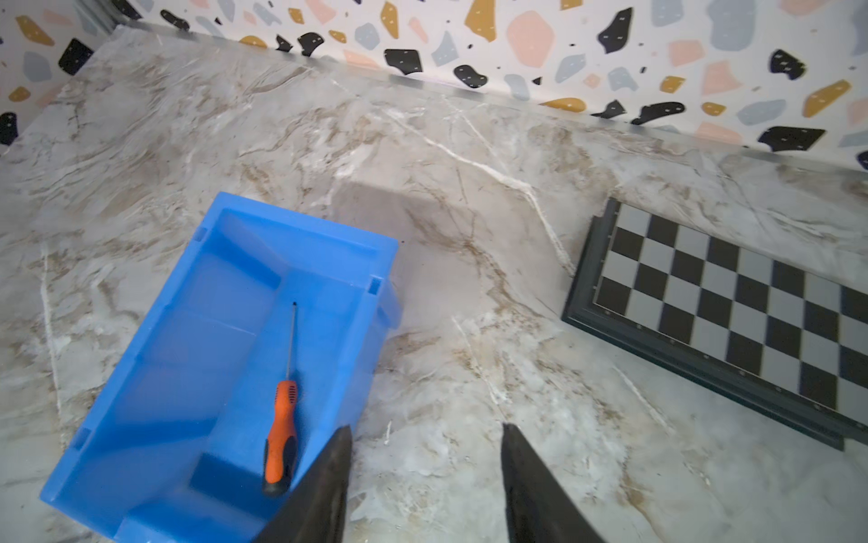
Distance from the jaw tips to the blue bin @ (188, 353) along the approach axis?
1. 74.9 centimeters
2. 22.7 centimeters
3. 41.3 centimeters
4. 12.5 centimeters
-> 4
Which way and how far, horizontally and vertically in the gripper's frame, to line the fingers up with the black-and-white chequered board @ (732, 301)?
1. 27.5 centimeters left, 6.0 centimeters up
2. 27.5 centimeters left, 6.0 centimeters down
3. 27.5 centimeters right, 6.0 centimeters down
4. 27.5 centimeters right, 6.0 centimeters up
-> 3
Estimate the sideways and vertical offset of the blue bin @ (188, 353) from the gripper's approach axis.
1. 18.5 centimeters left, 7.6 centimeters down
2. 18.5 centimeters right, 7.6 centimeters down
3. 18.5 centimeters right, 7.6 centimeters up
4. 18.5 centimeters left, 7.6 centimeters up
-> 1
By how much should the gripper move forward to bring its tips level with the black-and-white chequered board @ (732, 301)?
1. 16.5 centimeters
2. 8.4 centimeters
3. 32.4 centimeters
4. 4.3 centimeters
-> 1
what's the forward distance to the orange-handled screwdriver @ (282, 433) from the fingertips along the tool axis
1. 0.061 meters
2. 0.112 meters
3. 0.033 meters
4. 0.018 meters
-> 2
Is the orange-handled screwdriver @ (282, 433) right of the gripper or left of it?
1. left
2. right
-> 1
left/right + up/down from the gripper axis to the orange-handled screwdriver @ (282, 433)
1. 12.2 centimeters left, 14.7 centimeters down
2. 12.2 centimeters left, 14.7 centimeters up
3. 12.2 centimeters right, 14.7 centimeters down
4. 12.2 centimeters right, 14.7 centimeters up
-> 1
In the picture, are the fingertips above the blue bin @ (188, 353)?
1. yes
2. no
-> 2
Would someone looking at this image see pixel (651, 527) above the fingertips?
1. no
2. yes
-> 1
